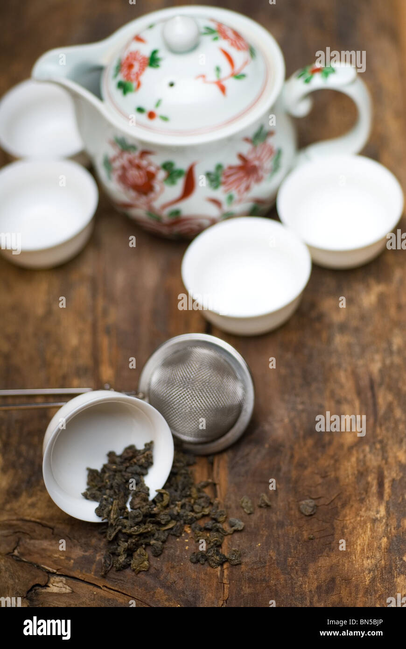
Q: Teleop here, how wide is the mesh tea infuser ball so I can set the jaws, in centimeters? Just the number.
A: 4.5
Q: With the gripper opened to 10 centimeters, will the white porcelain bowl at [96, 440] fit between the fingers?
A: yes
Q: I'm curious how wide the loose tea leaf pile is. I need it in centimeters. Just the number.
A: 7.3
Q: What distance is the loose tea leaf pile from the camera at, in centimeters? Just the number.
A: 43.8
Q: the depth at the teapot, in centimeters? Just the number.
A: 47.0
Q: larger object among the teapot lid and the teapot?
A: teapot
